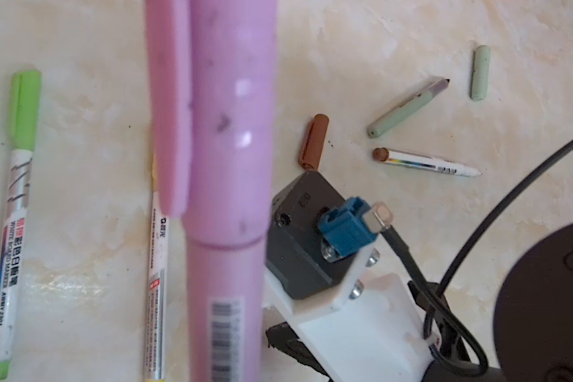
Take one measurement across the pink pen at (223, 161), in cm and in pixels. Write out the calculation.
Real span: about 1.5 cm
Edges: (158, 160), (271, 162)
Span in pixels = sqrt((271 - 158)^2 + (162 - 160)^2) = 113 px
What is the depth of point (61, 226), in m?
0.237
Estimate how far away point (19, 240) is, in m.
0.218
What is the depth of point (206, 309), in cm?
6.6
